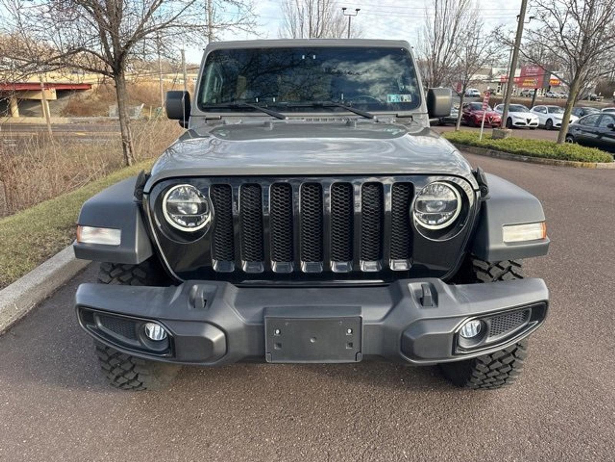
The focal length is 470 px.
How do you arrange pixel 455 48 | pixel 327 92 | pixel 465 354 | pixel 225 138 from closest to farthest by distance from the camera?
pixel 465 354
pixel 225 138
pixel 327 92
pixel 455 48

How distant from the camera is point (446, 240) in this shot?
2223 mm

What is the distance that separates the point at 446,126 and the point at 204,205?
28.1 m

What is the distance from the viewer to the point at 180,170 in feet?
6.98

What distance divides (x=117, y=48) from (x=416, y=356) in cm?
863

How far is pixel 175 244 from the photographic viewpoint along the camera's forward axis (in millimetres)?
2234

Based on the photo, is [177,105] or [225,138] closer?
[225,138]

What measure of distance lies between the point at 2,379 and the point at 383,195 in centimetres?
250

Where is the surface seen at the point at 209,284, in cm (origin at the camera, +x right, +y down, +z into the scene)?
(-44, 24, 210)

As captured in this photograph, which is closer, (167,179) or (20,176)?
(167,179)

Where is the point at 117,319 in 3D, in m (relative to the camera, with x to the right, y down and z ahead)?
(-0.88, 0.41, 2.15)

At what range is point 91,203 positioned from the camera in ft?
7.54

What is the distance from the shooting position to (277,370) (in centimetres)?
289

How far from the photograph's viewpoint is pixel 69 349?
3.11m

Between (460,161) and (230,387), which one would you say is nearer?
(460,161)

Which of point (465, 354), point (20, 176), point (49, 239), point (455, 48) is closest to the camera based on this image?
point (465, 354)

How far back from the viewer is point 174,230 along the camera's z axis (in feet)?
7.27

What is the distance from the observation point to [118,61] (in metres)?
8.91

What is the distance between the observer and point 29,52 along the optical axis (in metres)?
8.19

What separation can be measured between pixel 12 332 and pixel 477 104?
2940 cm

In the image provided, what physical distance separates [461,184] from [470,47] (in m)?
19.7

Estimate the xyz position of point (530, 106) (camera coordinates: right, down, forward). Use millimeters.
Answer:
(20146, -11246, 42094)

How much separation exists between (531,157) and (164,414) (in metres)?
12.5
